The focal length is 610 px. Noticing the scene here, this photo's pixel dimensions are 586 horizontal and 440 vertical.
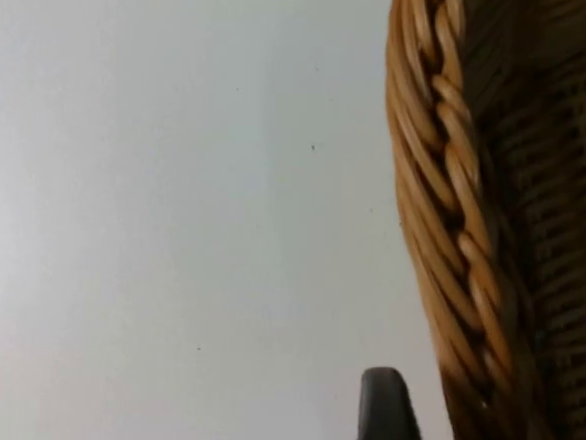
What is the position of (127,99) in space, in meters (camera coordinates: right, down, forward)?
(-0.053, -0.038, 0.198)

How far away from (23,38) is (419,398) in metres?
0.169

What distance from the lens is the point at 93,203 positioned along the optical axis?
198 millimetres

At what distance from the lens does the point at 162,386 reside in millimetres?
194

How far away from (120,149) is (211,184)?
0.104ft

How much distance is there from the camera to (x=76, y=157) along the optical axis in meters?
0.199

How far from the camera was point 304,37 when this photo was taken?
0.192 meters

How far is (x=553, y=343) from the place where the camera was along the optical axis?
0.561 ft

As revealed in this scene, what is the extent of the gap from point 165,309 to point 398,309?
2.86 inches

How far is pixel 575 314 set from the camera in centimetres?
17.1

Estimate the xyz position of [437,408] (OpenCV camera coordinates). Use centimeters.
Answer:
(4.4, 5.7, 18.5)

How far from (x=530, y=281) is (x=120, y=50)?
143 millimetres

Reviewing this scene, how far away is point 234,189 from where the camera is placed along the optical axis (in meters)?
0.193

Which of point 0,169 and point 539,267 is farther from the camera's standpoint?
point 0,169

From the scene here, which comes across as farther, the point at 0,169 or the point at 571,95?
the point at 0,169

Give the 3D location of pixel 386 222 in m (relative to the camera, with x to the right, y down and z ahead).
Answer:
(0.029, 0.001, 0.188)

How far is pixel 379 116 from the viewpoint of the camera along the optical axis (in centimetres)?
18.9

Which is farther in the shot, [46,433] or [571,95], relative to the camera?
[46,433]

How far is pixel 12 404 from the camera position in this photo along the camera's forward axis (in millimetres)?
198

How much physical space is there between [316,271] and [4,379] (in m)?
0.106

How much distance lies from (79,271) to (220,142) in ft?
0.201
